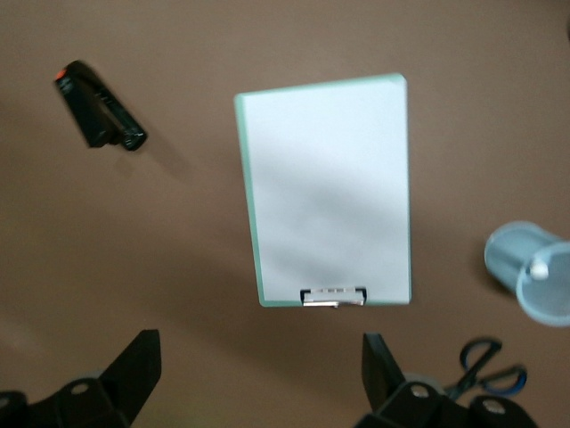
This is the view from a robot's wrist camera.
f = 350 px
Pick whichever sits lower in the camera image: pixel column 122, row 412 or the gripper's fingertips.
Pixel column 122, row 412 is lower in the camera image.

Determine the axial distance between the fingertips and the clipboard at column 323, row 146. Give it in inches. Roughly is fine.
Around 12 in to go.

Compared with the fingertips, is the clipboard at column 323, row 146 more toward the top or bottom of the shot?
The clipboard at column 323, row 146 is closer to the top edge than the fingertips.

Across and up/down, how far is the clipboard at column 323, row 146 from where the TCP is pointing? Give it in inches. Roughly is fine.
2 in right and 5 in up should do it.

